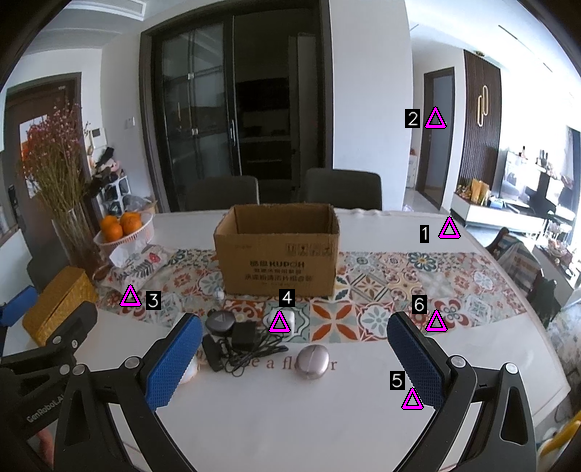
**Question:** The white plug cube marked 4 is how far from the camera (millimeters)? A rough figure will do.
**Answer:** Measured from the camera, the white plug cube marked 4 is 366 mm away.

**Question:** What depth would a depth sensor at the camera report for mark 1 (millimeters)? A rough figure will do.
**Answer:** The distance between the camera and mark 1 comes out to 718 mm.

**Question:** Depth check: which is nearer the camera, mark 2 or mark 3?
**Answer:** Of mark 2 and mark 3, the shallower in depth is mark 3.

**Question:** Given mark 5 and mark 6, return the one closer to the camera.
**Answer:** Looking at mark 5 and mark 6, the camera sits closer to mark 5.

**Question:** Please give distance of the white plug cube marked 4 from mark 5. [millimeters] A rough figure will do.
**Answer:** distance from the white plug cube marked 4 to mark 5 is roughly 262 mm

